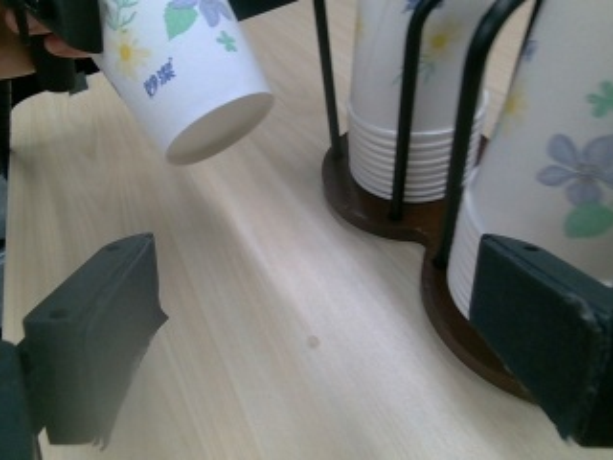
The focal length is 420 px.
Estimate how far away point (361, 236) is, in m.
0.238
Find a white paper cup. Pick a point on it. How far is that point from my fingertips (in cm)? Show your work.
Where the fingertips would meet: at (309, 253), depth ≈ 11.2 cm
White paper cup: at (177, 62), depth ≈ 15.1 cm
Forward = object depth - fingertip depth = 15.1 - 11.2 = 3.9 cm
Right of the fingertips ≈ -4.5 cm
Down from the fingertips ≈ -6.7 cm
Total distance = √(forward² + right² + down²) = √(3.9² + (-4.5)² + (-6.7)²) = 9.0 cm
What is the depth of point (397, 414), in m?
0.171
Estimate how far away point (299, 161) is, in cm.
29.4
